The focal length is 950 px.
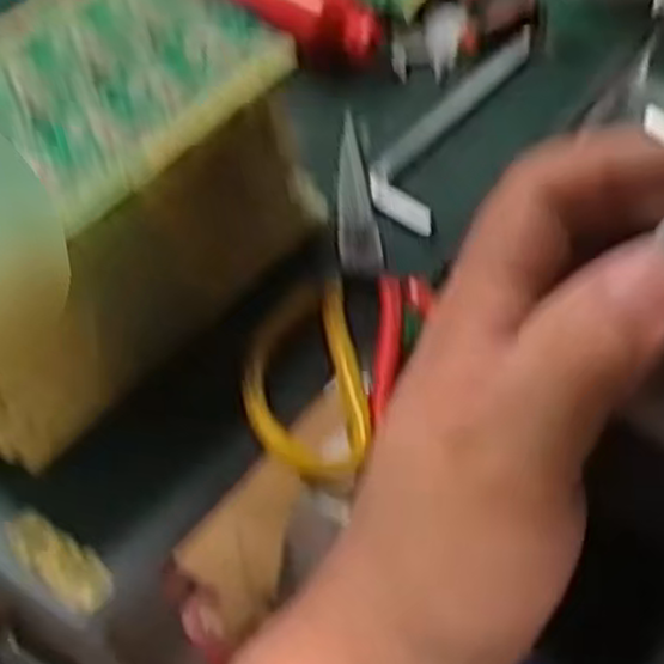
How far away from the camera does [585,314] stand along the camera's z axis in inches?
7.50

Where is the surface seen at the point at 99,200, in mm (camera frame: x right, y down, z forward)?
(-81, -46, 346)

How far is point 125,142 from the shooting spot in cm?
35.5

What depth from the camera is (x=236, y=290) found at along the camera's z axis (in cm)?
42.2

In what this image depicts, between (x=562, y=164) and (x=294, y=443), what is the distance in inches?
7.44

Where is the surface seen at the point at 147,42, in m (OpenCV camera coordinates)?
(-0.072, -0.113, 0.390)

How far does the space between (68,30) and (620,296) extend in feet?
0.926

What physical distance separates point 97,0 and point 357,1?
0.550 ft

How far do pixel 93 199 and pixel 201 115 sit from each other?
5.4 centimetres

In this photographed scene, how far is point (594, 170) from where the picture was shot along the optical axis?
0.231m

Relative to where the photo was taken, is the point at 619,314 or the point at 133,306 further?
the point at 133,306

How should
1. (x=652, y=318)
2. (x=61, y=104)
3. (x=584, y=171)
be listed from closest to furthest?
(x=652, y=318) → (x=584, y=171) → (x=61, y=104)

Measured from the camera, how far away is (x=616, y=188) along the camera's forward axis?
0.758ft

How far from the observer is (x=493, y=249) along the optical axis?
0.232 meters

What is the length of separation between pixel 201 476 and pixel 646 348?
24.7 cm

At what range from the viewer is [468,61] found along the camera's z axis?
53.9 cm

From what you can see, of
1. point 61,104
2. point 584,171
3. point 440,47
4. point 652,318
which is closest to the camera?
point 652,318

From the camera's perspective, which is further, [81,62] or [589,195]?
[81,62]

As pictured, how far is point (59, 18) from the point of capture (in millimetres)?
400

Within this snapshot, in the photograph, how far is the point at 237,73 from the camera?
0.381 meters

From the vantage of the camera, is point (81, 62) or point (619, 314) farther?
point (81, 62)

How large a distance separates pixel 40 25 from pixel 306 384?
0.585 feet

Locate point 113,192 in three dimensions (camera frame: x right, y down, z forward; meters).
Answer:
(-0.077, -0.049, 0.348)
